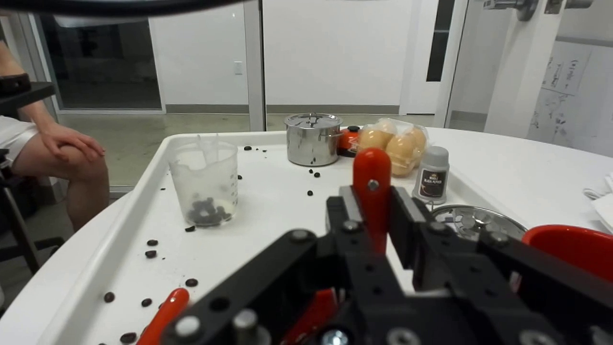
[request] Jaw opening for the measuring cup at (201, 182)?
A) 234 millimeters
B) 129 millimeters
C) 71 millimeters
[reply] C
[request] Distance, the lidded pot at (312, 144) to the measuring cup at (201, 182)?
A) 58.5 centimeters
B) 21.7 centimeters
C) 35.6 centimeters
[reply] B
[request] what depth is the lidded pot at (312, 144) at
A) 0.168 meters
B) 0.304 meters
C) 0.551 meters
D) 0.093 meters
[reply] C
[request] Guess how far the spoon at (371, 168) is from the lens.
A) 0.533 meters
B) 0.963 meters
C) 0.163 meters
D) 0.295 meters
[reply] C
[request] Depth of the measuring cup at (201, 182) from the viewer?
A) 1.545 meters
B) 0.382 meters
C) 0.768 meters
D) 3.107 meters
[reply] B
